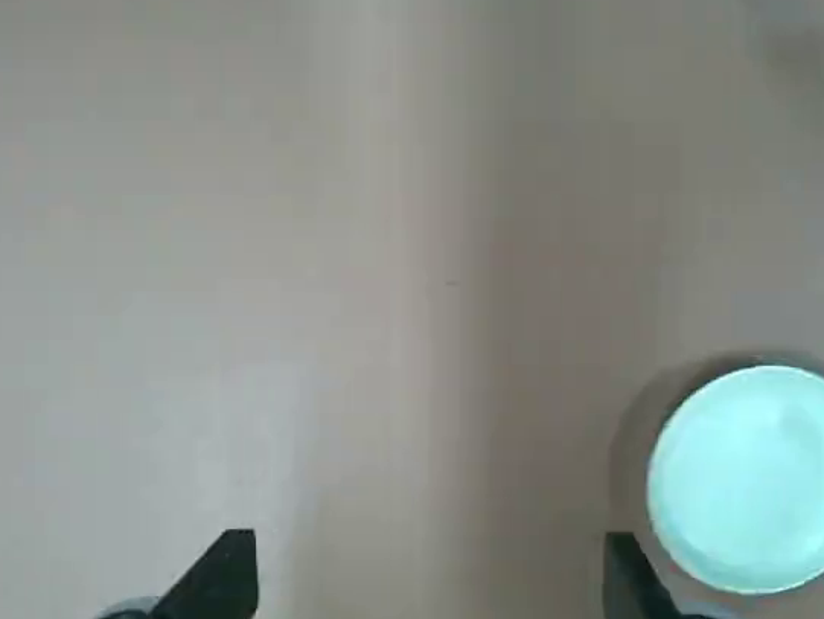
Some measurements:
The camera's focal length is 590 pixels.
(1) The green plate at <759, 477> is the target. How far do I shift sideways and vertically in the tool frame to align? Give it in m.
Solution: right by 0.257, then down by 0.106
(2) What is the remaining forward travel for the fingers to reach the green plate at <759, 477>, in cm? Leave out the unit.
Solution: 34.8
